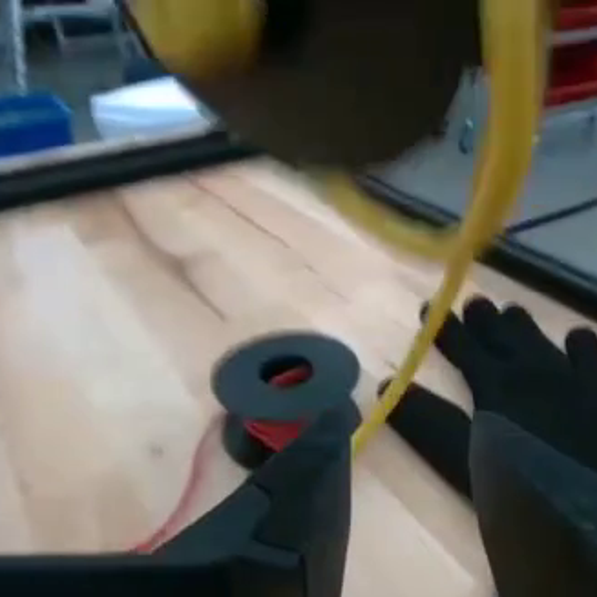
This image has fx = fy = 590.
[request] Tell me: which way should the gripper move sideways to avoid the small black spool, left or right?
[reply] Right.
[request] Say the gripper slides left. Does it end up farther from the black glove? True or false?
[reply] True.
